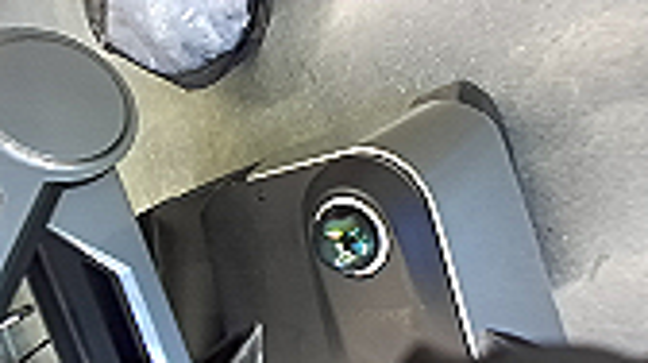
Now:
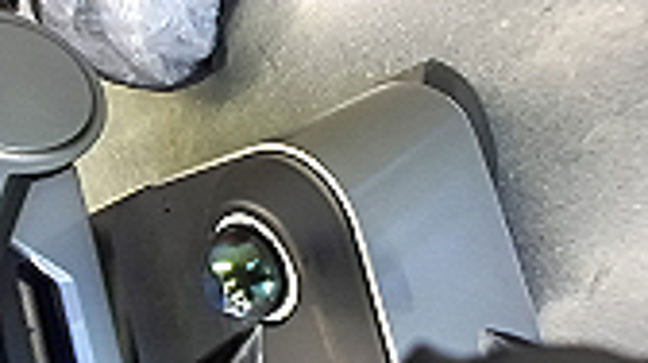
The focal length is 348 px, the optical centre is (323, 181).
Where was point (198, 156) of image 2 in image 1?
[237, 158]
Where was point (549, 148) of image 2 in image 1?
[558, 153]
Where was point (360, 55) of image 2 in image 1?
[393, 72]
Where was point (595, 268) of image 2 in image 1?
[596, 254]
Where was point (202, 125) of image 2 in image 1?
[240, 130]
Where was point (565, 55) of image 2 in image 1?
[571, 76]
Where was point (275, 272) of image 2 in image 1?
[371, 237]
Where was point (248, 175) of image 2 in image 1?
[347, 171]
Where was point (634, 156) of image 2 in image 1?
[628, 160]
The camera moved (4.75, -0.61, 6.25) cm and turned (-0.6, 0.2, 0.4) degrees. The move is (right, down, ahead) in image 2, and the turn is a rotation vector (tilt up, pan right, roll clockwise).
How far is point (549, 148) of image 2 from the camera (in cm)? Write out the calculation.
Match in image 1: (558, 153)
Lens distortion: small
With the camera's turn undone = (558, 153) rotated by (0.6, -0.2, -0.4) degrees = (556, 148)
Shift in x = 556 − 549 = 7 px, too small to triangulate
Estimated depth ≈ 32.0 cm
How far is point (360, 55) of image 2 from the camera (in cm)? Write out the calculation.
Match in image 1: (393, 72)
Lens distortion: small
With the camera's turn undone = (393, 72) rotated by (0.6, -0.2, -0.4) degrees = (391, 68)
Shift in x = 391 − 360 = 31 px
Pixels from centre = 391 − 323 = 68 px
Depth = (focal length × move right − pixels from centre × move ahead) ÷ shift = (348 × 4.75 − 68 × 6.25) ÷ 31 = (1653 − 425) ÷ 31 = 1228 ÷ 31 = 39.6 cm
